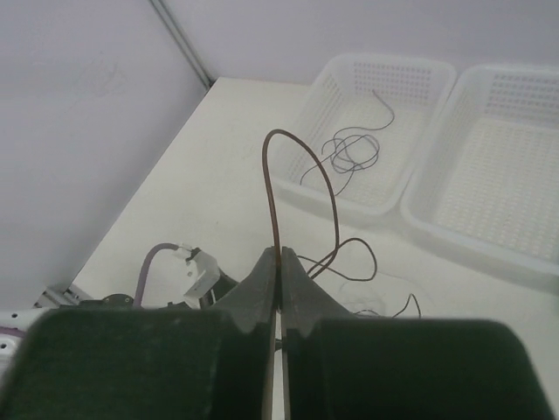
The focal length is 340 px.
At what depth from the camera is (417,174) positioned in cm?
55.6

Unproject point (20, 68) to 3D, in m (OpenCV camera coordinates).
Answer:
(-0.527, -0.282, 0.683)

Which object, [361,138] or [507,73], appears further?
[361,138]

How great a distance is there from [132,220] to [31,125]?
290 mm

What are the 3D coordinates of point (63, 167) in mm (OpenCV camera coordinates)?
(-520, -100, 804)

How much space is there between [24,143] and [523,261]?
933 mm

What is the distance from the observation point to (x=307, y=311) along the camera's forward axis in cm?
7.9

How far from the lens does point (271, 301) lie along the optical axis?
0.088 meters

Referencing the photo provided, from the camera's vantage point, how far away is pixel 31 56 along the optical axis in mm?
695

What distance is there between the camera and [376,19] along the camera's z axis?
0.653 meters

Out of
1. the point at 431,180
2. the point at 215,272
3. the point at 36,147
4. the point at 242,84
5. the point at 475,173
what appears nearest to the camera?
the point at 215,272

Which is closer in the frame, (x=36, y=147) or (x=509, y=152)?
(x=509, y=152)

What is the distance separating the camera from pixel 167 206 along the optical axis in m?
0.840

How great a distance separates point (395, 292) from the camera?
1.902ft

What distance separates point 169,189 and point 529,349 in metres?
0.788

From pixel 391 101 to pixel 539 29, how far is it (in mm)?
279

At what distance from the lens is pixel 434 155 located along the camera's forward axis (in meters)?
0.586

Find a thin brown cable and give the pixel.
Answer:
[269, 178]
